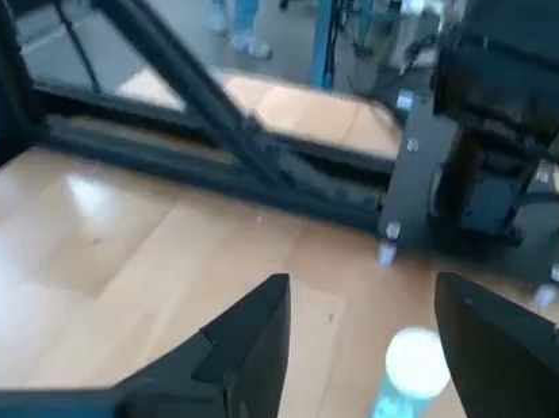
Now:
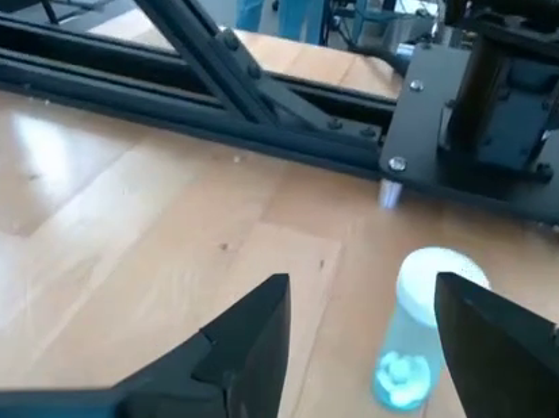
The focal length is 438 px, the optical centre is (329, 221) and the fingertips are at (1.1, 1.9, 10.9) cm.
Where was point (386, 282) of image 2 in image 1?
[382, 334]
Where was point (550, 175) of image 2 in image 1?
[520, 238]
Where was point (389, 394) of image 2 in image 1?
out of view
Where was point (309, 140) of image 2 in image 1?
[319, 204]
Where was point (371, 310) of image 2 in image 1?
[370, 359]
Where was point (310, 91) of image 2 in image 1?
[320, 153]
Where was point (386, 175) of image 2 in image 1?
[383, 237]
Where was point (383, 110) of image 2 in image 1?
[383, 172]
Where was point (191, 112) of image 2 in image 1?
[220, 178]
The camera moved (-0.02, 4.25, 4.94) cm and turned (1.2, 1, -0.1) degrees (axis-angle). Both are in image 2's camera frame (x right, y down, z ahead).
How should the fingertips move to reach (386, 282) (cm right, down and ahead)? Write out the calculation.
Match in image 1: (382, 334)
Lens distortion: small
With the camera's turn undone = (382, 334) rotated by (-1.2, -1, 0.1) degrees = (374, 344)
Shift in y = 344 - 282 = 62 px
Pixels from centre = 344 - 221 = 123 px
Depth = (focal length * move down - pixels from centre * move ahead) / shift = (438 * 4.25 - 123 * 4.94) / 62 = (1861.5 - 607.62) / 62 = 1253.88 / 62 = 20.2 cm
Right of the camera = (x - centre x) * depth / focal length = (386 - 329) * 20.2 / 438 = 2.6 cm
Down from the camera = (y - centre y) * depth / focal length = (282 - 221) * 20.2 / 438 = 2.8 cm
From the fingertips = (right, down, depth) - fingertips = (2.6, 2.8, 20.2) - (1.1, 1.9, 10.9) = (1.5, 0.9, 9.3) cm
Would the fingertips close on that exact spot? no
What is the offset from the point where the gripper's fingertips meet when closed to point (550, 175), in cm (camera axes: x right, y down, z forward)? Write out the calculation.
Match in image 1: (520, 238)
Lens distortion: small
With the camera's turn undone = (520, 238) rotated by (-1.2, -1, 0.1) degrees = (511, 247)
Shift in y = 247 - 175 = 72 px
Pixels from centre = 247 - 221 = 26 px
Depth = (focal length * move down - pixels from centre * move ahead) / shift = (438 * 4.25 - 26 * 4.94) / 72 = (1861.5 - 128.44) / 72 = 1733.06 / 72 = 24.1 cm
Right of the camera = (x - centre x) * depth / focal length = (550 - 329) * 24.1 / 438 = 12.2 cm
Down from the camera = (y - centre y) * depth / focal length = (175 - 221) * 24.1 / 438 = -2.5 cm
From the fingertips = (right, down, depth) - fingertips = (12.2, -2.5, 24.1) - (1.1, 1.9, 10.9) = (11.1, -4.4, 13.2) cm
Would the fingertips close on that exact spot? no
